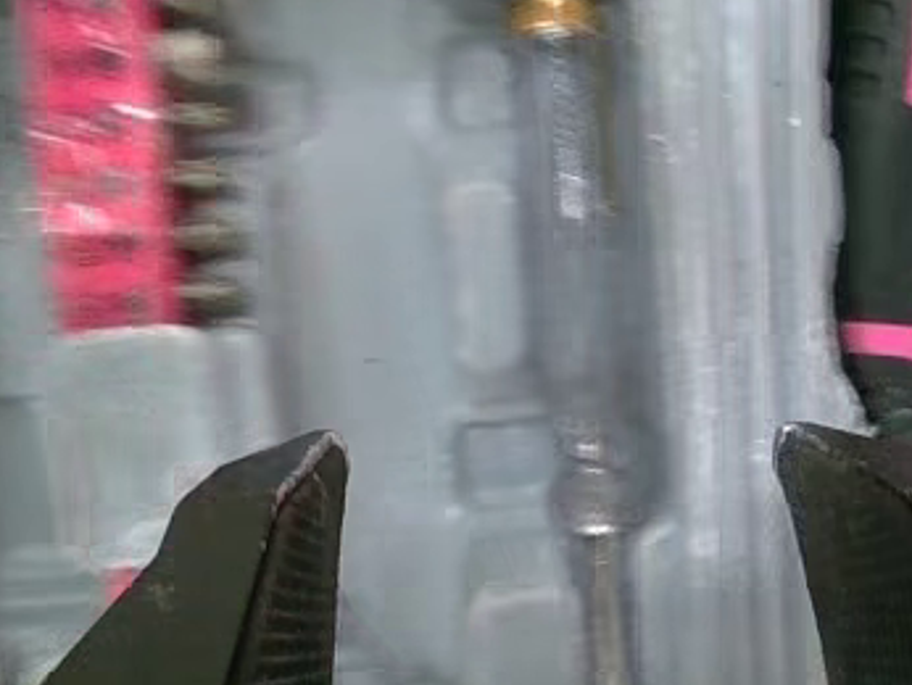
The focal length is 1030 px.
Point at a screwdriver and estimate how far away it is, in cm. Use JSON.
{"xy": [554, 14], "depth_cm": 13.5}
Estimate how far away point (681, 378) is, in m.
0.134
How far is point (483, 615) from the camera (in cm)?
14.5
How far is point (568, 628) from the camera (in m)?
0.143
